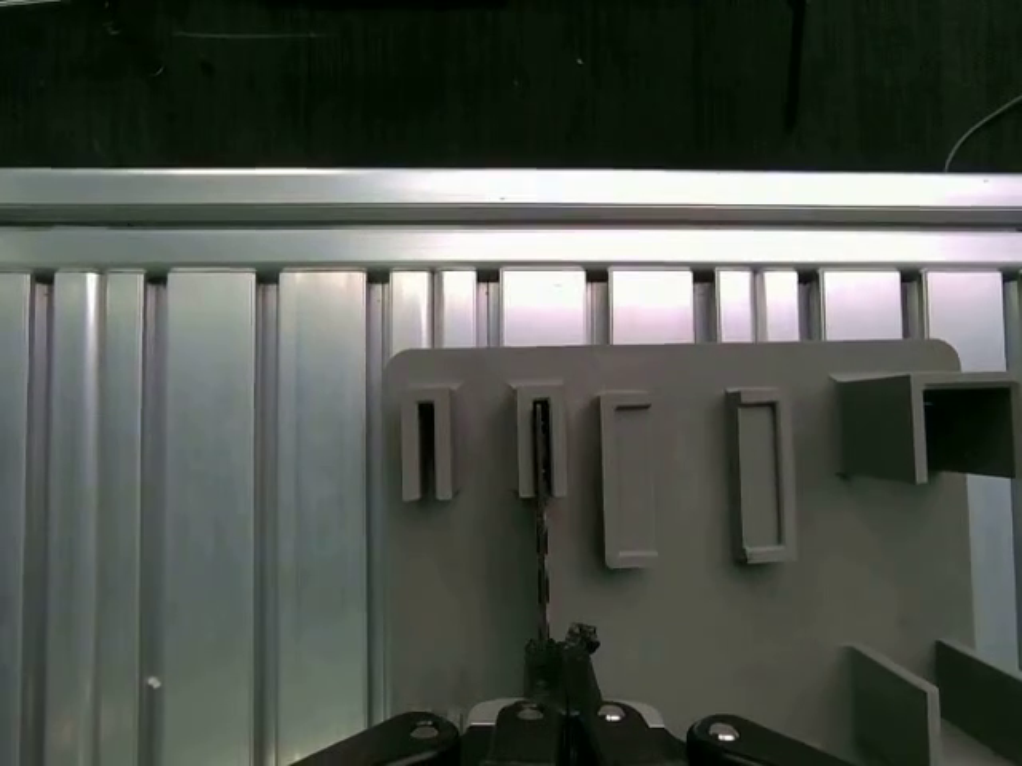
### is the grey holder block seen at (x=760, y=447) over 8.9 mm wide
Yes.

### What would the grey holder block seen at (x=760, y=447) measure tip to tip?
Roughly 58 mm.

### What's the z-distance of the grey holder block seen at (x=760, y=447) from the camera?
Roughly 214 mm.

